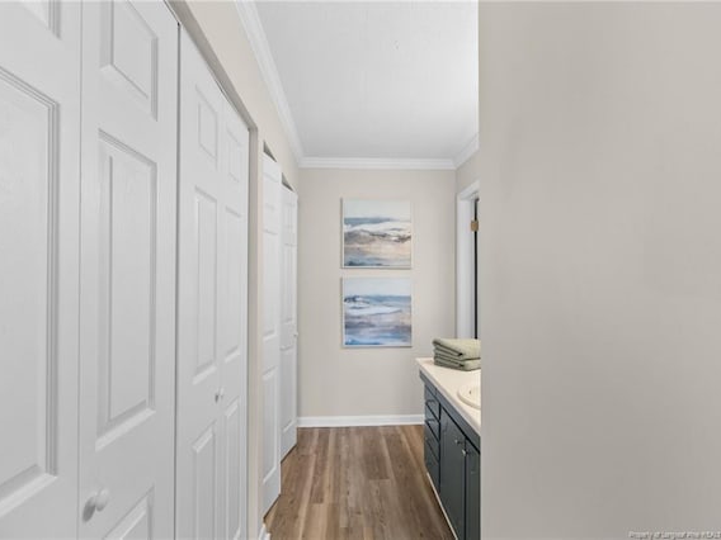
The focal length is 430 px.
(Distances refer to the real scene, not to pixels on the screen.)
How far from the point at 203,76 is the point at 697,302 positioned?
4.87 ft

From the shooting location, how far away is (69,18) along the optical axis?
0.73 m

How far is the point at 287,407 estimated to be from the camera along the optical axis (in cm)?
340

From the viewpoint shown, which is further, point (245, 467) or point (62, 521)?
point (245, 467)

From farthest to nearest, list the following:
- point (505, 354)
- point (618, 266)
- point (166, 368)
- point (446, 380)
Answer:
1. point (446, 380)
2. point (166, 368)
3. point (505, 354)
4. point (618, 266)

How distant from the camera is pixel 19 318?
0.63m

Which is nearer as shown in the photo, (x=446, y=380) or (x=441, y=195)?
(x=446, y=380)

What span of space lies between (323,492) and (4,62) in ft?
9.22

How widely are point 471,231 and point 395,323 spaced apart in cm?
113

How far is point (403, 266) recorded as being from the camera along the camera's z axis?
415cm

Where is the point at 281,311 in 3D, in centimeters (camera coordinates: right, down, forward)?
(-56, 29, 308)

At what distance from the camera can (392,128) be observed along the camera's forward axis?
10.9 feet

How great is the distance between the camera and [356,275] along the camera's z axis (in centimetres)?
412

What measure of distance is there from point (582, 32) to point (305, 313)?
12.0ft

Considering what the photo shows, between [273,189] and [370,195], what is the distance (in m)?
1.68

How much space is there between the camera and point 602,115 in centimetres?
59

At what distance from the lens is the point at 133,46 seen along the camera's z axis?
967 mm

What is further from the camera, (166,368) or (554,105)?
(166,368)

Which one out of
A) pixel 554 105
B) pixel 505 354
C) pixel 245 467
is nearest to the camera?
pixel 554 105

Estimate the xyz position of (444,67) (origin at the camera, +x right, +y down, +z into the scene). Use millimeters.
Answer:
(459, -1102, 2369)

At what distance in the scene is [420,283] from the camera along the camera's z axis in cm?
417

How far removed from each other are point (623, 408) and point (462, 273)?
359 cm

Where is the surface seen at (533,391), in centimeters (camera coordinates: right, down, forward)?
(32, 22, 79)
